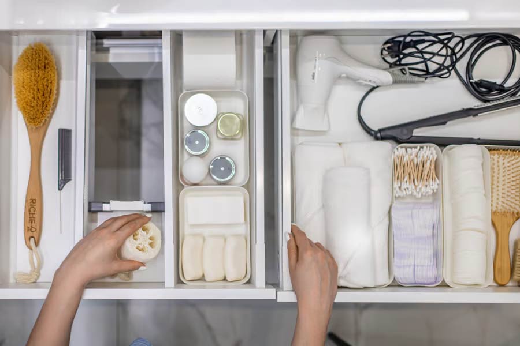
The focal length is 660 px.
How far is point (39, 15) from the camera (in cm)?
103.3
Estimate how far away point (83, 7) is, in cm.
103.4
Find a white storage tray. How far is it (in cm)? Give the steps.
Position in the image: (390, 225)
Edges: (292, 148), (393, 277)
Size in pixels = √((393 − 292)² + (277 − 148)²) = 164 px
True size ≈ 28.3 cm
Depth = focal length × true size ÷ size in pixels = 660 × 28.3 ÷ 164 = 113.9 cm
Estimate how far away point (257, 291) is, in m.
1.096
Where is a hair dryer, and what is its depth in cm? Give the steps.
Position in the image: (325, 75)
Edges: (298, 90), (423, 78)
Size in pixels = √((423 − 298)² + (90 − 78)²) = 126 px
True size ≈ 21.9 cm
Depth = focal length × true size ÷ size in pixels = 660 × 21.9 ÷ 126 = 114.7 cm
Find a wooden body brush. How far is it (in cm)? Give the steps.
Position in the image: (37, 124)
Edges: (32, 281), (37, 42)
Size in pixels = √((37 − 32)² + (281 − 42)²) = 239 px
True size ≈ 41.9 cm
Depth = focal length × true size ÷ size in pixels = 660 × 41.9 ÷ 239 = 115.7 cm
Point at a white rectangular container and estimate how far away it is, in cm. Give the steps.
Position in the image: (449, 219)
Edges: (455, 145), (468, 287)
Size in pixels = √((468 − 455)² + (287 − 145)²) = 143 px
True size ≈ 24.7 cm
Depth = focal length × true size ÷ size in pixels = 660 × 24.7 ÷ 143 = 114.0 cm
